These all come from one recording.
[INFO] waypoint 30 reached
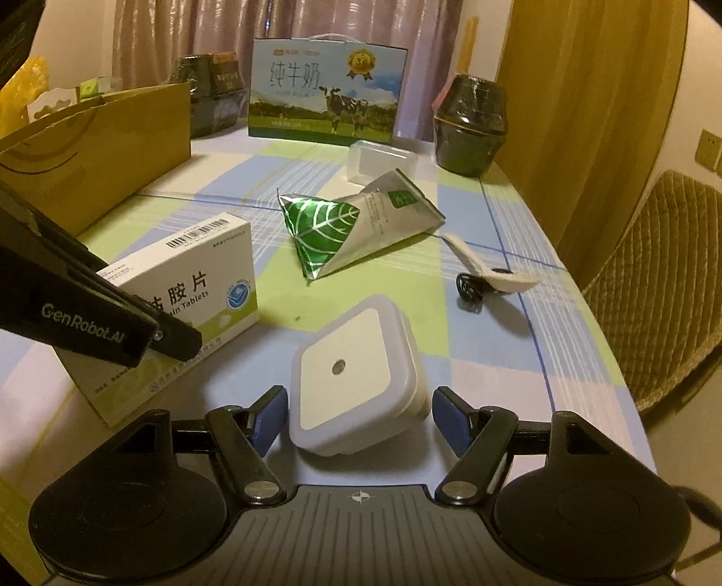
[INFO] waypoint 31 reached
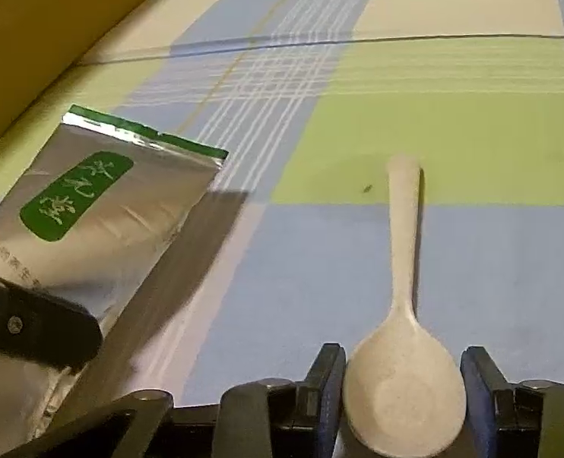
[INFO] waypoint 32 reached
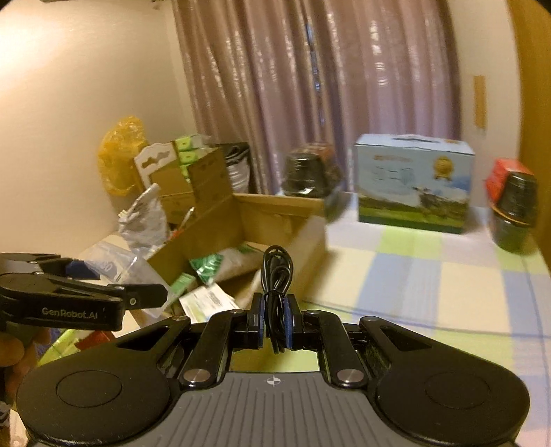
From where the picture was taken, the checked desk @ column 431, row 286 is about 0.399 m away.
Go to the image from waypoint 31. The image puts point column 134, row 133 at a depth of 0.229 m.
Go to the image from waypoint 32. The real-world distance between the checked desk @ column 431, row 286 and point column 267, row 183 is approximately 1.495 m.
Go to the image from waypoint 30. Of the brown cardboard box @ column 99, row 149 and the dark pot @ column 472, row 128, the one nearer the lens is the brown cardboard box.
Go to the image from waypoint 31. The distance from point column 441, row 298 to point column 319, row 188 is 0.083 m.
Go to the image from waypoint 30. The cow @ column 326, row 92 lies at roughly 0.488 m from the camera.
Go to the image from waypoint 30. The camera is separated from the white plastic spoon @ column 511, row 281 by 0.220 m.
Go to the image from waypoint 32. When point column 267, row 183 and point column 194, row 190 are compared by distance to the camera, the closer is point column 194, row 190.
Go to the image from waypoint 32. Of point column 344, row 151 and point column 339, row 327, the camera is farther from point column 344, row 151.
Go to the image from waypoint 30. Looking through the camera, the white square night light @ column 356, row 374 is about 0.125 m away.
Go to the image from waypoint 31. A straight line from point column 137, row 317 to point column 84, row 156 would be 0.065 m long.
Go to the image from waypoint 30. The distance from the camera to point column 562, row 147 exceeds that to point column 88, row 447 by 0.493 m.
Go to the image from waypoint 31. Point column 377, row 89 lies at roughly 0.309 m from the camera.
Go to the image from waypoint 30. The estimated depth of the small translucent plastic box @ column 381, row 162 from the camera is 0.392 m.
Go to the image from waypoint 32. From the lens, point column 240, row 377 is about 0.055 m away.
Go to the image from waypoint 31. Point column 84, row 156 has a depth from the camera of 0.213 m.
